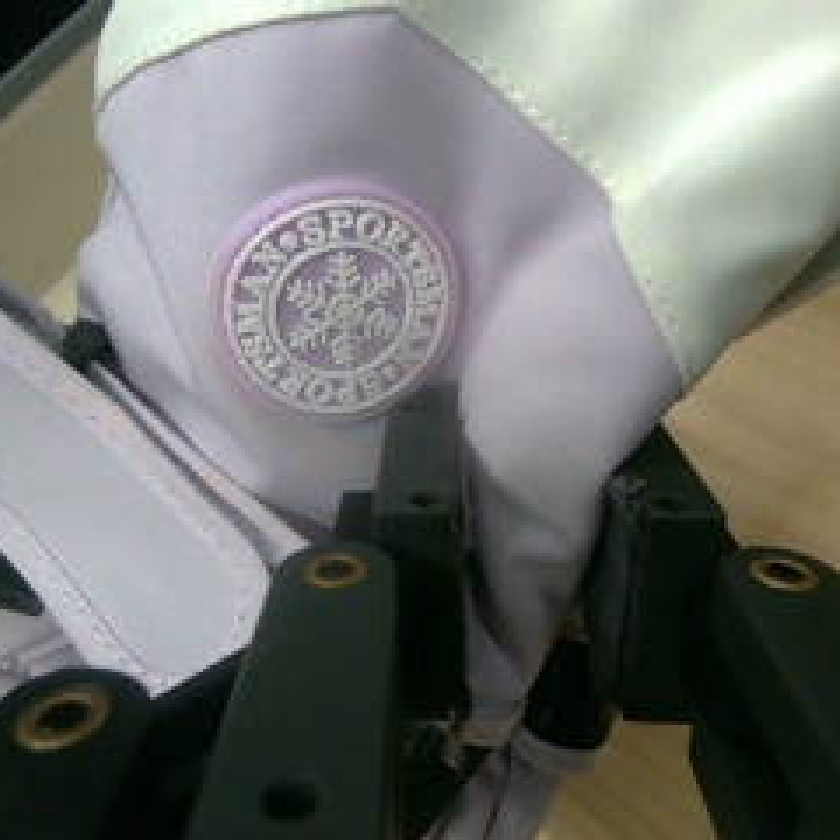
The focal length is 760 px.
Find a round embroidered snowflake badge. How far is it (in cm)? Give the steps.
Position in the image: (341, 281)
Endpoints: (225, 330), (452, 284)
Apparent span = √((452 - 225)² + (330 - 284)²) = 232 px
Physical span ≈ 2.6 cm
Depth = focal length × physical span / apparent span = 760 × 2.6 / 232 = 8.5 cm
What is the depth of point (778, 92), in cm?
7.0
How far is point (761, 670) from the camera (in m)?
0.062
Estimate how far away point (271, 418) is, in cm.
9.1
